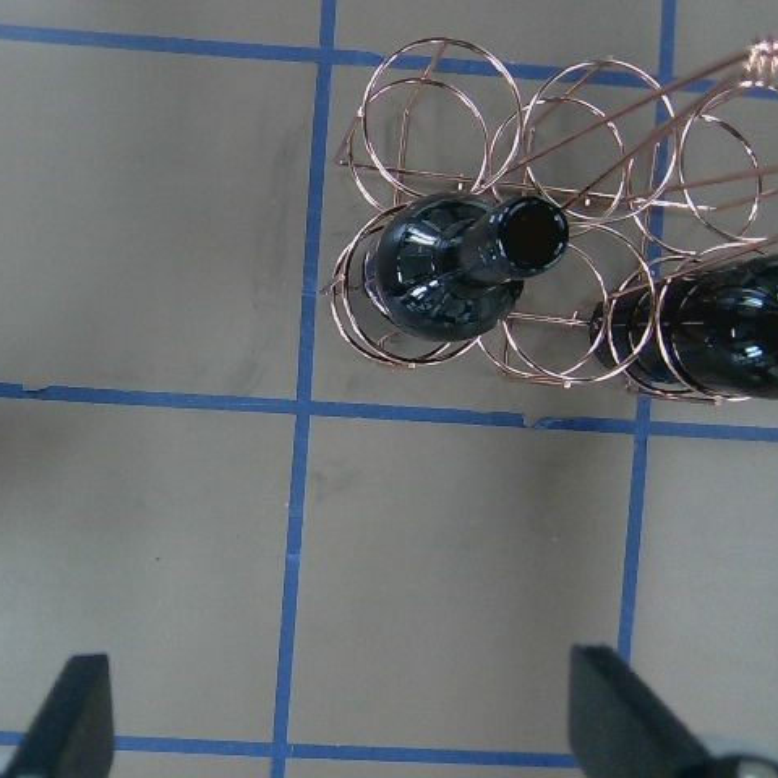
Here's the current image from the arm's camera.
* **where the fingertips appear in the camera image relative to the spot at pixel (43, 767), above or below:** above
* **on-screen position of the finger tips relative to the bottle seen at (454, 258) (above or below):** below
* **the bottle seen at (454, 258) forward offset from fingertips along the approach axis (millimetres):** 171
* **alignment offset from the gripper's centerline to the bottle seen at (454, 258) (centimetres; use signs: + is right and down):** 6.2, -9.5
